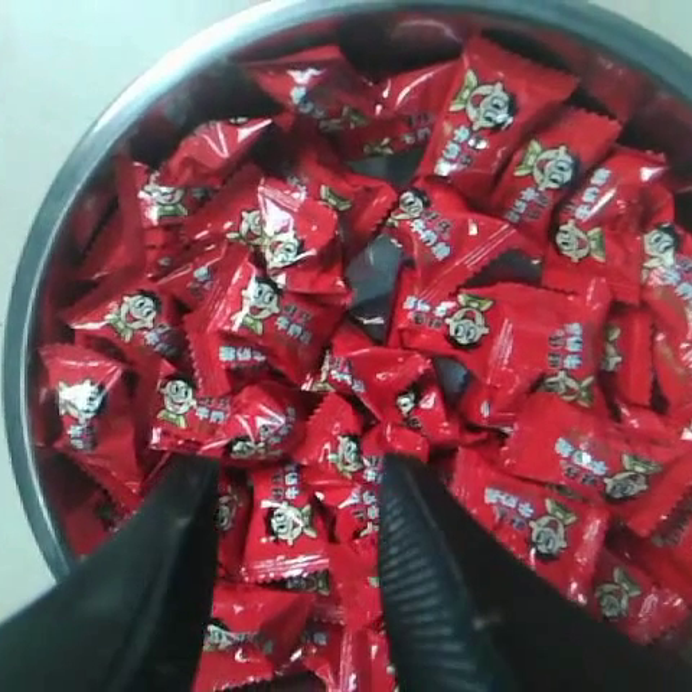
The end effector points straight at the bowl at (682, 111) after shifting 9.1 cm to the right and 5.8 cm up.
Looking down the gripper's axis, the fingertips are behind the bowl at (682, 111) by 7.3 cm.
